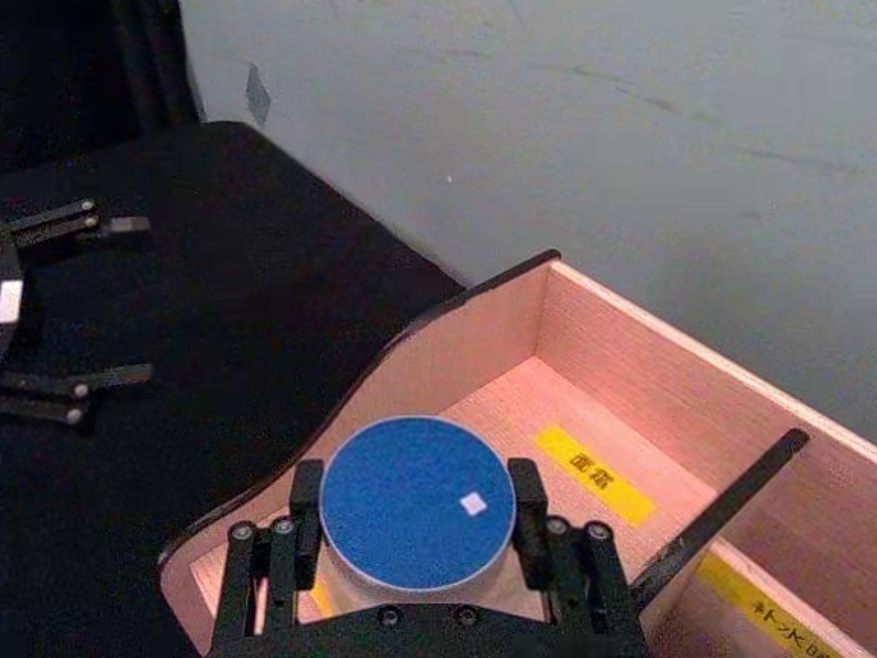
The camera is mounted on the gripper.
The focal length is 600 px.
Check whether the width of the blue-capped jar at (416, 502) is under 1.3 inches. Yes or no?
no
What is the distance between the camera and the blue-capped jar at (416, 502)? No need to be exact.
14 centimeters
